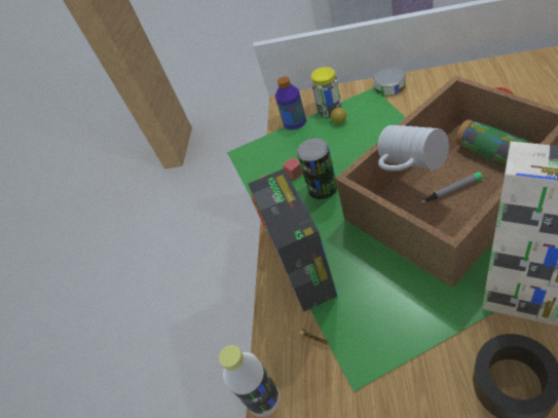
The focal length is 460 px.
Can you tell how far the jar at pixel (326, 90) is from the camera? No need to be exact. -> about 1098 millimetres
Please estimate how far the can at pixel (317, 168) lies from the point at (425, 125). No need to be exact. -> about 258 millimetres
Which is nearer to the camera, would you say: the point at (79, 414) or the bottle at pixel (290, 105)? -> the bottle at pixel (290, 105)
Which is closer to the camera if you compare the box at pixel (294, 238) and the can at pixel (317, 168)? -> the box
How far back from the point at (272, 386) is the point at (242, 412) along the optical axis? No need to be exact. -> about 881 millimetres
